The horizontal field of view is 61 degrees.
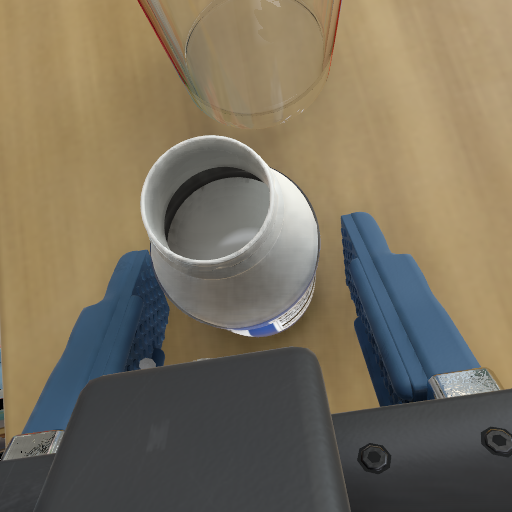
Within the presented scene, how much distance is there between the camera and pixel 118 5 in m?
0.225

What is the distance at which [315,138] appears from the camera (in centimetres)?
19.8

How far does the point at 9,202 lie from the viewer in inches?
8.16

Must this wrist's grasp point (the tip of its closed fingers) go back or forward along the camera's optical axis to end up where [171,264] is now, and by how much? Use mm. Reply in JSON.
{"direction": "back", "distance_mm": 67}

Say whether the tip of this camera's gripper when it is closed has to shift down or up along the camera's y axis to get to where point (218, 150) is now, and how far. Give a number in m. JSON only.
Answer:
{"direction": "up", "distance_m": 0.026}

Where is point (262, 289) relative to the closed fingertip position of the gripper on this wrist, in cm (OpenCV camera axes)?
(0.4, 0.5, -5.5)

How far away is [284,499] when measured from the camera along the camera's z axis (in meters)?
0.039

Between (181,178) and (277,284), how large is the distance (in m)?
0.034

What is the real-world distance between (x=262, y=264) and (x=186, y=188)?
4.4cm

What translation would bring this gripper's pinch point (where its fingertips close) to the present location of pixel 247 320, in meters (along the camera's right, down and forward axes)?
(0.000, 0.013, -0.046)

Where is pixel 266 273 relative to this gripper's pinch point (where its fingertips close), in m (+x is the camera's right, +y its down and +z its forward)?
(0.005, 0.001, -0.059)

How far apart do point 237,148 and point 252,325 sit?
5.1 cm

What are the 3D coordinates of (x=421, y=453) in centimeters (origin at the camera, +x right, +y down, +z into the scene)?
(2.4, 2.8, 6.3)

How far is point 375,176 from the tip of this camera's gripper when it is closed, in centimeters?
7.4

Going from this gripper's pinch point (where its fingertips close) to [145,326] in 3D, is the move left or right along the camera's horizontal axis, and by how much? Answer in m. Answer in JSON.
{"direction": "left", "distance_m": 0.032}

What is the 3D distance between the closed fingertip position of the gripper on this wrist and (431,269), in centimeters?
7.7

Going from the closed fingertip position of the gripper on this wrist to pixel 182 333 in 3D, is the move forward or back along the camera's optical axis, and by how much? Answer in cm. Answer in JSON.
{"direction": "forward", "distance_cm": 2.7}

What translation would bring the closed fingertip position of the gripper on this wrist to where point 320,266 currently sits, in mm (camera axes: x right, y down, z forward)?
(29, 1, 27)

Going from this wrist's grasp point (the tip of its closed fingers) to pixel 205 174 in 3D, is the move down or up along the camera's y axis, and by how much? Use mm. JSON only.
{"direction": "up", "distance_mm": 27}

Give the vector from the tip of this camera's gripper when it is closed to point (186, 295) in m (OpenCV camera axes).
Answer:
(-0.015, 0.006, -0.051)
